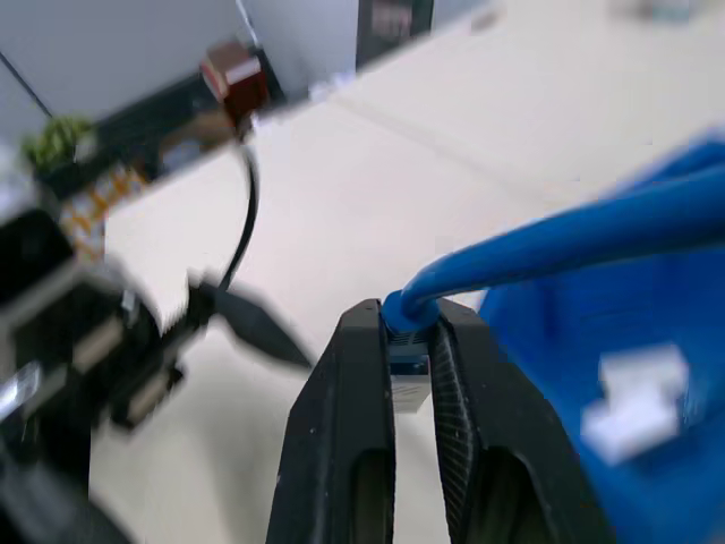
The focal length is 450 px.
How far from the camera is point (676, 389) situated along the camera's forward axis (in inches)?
7.56

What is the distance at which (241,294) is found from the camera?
19.5 cm

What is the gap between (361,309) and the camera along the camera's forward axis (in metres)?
0.087

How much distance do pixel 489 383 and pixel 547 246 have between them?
0.078ft

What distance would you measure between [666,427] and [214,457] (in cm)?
24.0

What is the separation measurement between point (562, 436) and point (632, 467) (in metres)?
0.166

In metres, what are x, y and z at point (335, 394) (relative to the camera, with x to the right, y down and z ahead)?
(-0.003, 0.018, 0.065)

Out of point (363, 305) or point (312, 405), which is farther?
point (363, 305)

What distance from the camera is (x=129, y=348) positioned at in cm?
17.8

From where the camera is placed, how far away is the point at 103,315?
166 mm

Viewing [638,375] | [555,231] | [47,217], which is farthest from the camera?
[638,375]

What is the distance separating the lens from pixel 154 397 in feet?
0.620

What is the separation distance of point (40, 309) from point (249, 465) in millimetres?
156

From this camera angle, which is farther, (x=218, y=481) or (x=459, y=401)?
(x=218, y=481)

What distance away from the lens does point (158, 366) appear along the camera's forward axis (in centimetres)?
18.6

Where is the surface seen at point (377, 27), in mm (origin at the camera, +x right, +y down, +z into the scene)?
(48, -562, 1019)

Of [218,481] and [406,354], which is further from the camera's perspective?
[218,481]

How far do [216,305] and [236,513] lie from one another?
13.3 cm

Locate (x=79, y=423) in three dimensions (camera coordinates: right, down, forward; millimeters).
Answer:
(-105, 57, 168)

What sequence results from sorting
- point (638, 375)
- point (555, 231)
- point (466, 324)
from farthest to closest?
point (638, 375) > point (466, 324) > point (555, 231)

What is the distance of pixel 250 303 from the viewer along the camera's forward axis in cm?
18.8

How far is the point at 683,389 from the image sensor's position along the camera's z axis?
19.6 cm
